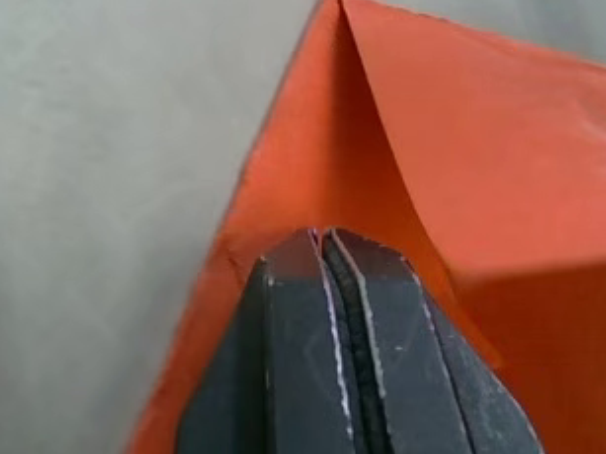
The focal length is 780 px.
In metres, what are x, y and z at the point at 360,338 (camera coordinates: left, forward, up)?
(-0.005, 0.073, -0.010)

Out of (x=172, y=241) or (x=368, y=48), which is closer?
(x=172, y=241)

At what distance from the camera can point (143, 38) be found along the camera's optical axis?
106 millimetres

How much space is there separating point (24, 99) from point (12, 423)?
0.038 meters

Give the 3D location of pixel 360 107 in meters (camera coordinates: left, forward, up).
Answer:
(-0.009, 0.120, 0.018)

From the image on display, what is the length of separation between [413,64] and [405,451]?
0.079 m

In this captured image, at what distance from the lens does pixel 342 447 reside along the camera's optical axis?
62 millimetres

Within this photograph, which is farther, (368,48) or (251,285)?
(368,48)

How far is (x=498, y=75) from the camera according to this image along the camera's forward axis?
0.122 m

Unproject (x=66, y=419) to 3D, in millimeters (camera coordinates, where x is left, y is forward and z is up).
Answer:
(25, 80, -20)

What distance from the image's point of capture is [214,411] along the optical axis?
0.069 metres

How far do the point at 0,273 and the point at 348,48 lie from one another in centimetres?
6.9

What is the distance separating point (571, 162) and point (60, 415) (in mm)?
73

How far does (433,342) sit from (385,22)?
76mm

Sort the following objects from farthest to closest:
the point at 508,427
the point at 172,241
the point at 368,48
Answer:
the point at 368,48 > the point at 172,241 > the point at 508,427

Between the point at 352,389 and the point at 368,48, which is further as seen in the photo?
the point at 368,48

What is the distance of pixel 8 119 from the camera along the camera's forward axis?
0.292ft

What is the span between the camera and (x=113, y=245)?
3.61 inches

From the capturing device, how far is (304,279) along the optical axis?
0.082 meters

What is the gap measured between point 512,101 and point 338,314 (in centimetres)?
5.6

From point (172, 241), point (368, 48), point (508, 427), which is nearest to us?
point (508, 427)

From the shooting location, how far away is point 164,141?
0.102 meters

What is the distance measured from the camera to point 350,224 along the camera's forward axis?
0.359 ft
